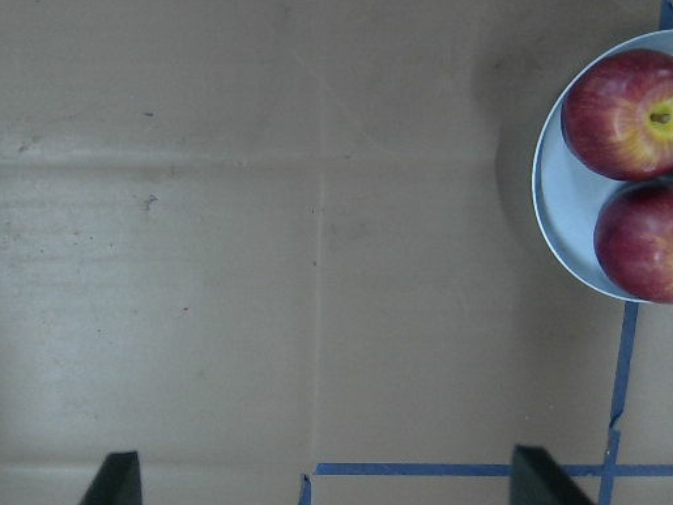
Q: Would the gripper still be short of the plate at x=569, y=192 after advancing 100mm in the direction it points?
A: Yep.
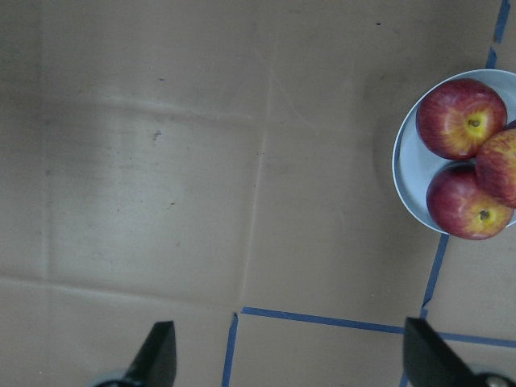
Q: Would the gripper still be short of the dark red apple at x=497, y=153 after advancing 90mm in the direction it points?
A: Yep.
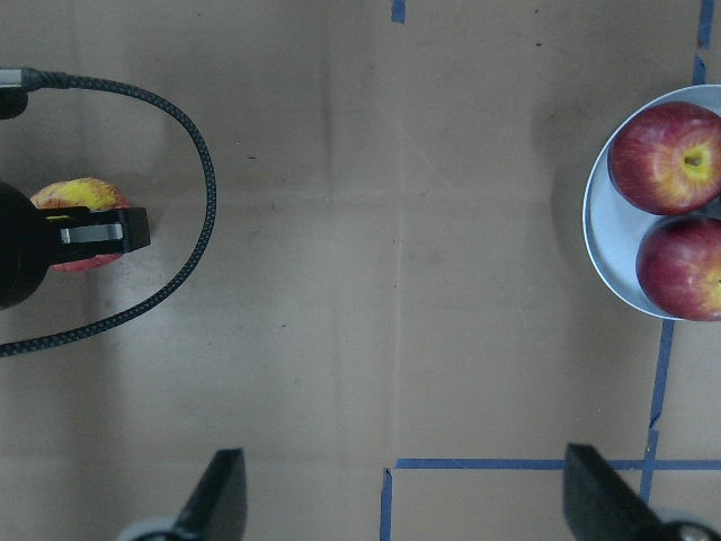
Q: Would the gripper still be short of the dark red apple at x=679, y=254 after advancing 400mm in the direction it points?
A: Nope.
